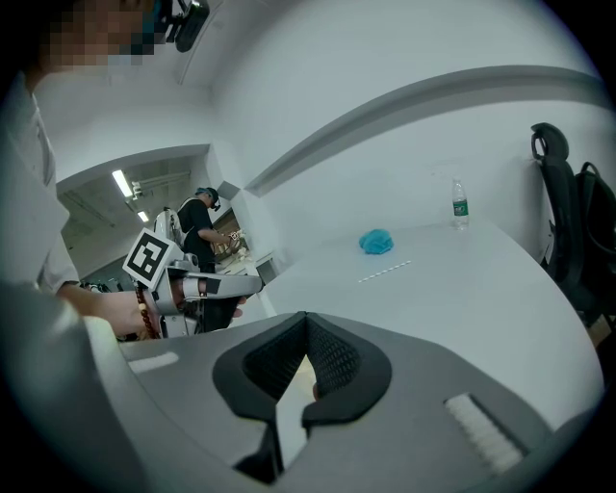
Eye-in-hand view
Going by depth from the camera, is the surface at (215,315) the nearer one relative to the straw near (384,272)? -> yes
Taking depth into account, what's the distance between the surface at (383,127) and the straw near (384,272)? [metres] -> Close to 0.836 m.
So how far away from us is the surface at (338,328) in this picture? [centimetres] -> That's 8.1 cm.
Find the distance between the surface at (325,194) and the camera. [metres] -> Roughly 1.080 m from the viewpoint.
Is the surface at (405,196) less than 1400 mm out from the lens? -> yes
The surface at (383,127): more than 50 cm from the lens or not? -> yes
